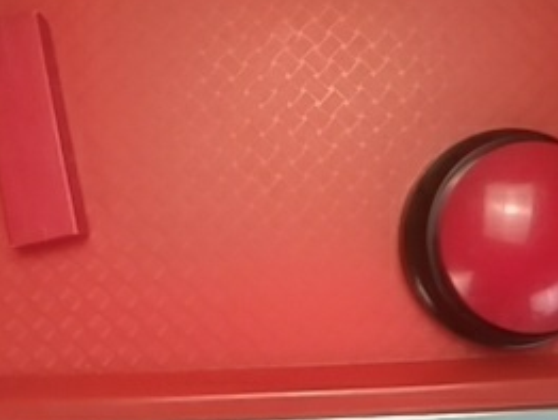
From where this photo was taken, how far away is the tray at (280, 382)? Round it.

28 cm

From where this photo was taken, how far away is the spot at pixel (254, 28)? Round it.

30 cm

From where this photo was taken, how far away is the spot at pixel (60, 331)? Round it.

28 cm

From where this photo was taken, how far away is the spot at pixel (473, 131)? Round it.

29 cm

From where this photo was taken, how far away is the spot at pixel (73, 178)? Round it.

29 cm

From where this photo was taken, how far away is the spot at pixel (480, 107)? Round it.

29 cm

